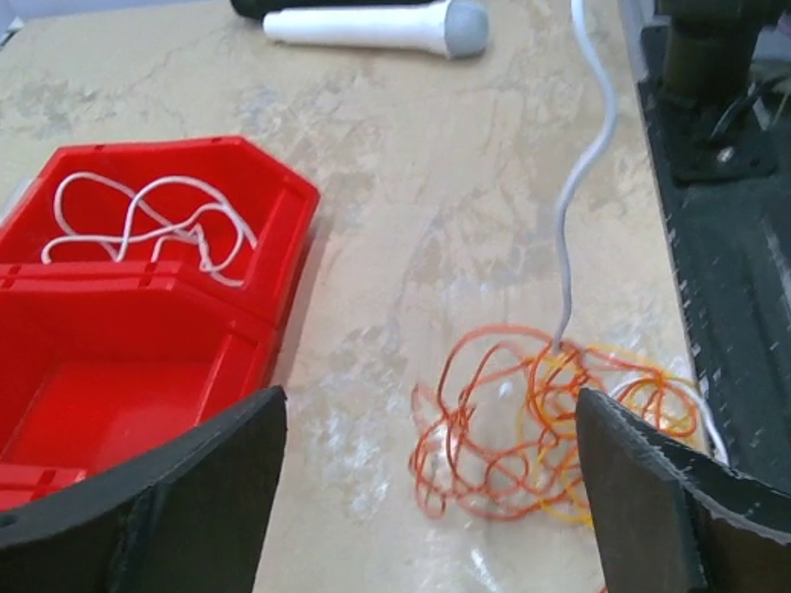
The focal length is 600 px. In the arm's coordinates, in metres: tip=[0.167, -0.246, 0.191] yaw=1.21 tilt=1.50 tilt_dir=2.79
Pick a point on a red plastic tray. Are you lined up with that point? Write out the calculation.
Red plastic tray: at (271, 196)
Where the gripper would land if lowered straight down: (505, 581)
Offset right in the picture ≈ -0.148 m
Offset up in the picture ≈ 0.250 m
Picture right, in the arm's axes = (cos(yaw), sin(yaw)) = (cos(1.21), sin(1.21)) = (0.353, 0.936)
Picture up, in the arm's axes = (-sin(yaw), cos(yaw)) = (-0.936, 0.353)
Move = offset right × picture right + offset up × picture up = -0.148 × (0.353, 0.936) + 0.250 × (-0.936, 0.353) = (-0.286, -0.050) m
Target = tip + move = (0.167, -0.246) + (-0.286, -0.050) = (-0.119, -0.296) m
Length of the move = √((-0.286)² + (-0.050)²) = 0.290 m
Lined up (within 0.02 m)? 0.290 ≥ 0.02, so no
